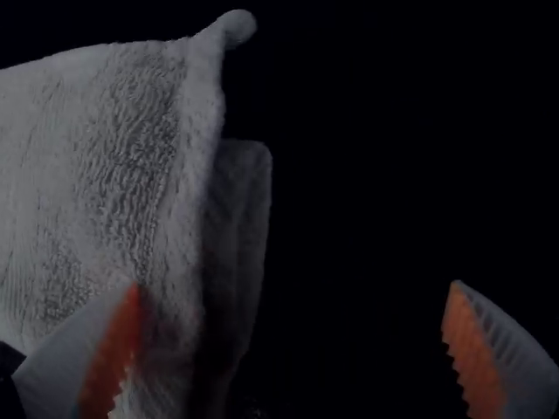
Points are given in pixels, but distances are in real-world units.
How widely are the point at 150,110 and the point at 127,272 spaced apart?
0.154 ft

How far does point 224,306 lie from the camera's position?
125 millimetres

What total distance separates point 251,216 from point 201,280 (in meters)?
0.02

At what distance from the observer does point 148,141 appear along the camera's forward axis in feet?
0.43

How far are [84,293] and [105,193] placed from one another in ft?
0.10

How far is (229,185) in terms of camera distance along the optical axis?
12.8cm

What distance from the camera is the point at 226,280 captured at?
0.13 metres

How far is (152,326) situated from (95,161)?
53 millimetres

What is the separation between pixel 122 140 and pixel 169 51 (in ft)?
0.10

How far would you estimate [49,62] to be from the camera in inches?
5.80

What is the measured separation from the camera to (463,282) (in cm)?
12.1

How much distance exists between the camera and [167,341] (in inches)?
4.73

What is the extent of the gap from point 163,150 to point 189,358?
0.187 feet

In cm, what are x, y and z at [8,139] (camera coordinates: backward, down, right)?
(-15.0, -3.0, -10.4)

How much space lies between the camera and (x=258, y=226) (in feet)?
0.43

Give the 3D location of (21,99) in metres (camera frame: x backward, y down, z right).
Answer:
(-0.150, -0.045, -0.099)

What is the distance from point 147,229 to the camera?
0.418 feet

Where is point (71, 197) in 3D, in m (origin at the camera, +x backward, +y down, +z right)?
(-0.136, -0.006, -0.066)
